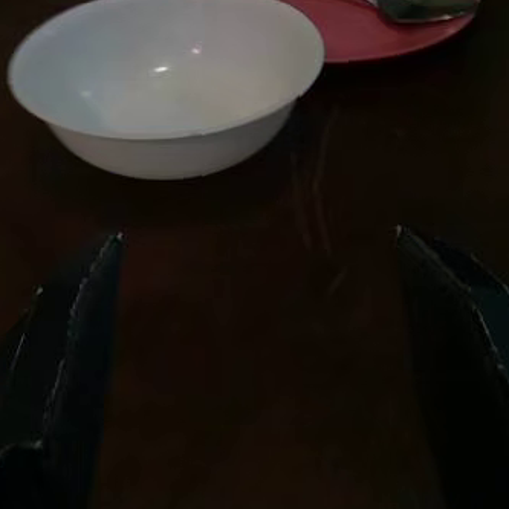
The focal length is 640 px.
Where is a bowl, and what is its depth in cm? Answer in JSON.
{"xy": [168, 81], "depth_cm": 37.3}
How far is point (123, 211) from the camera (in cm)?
30.8
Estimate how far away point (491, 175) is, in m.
0.307
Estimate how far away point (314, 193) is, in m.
0.306
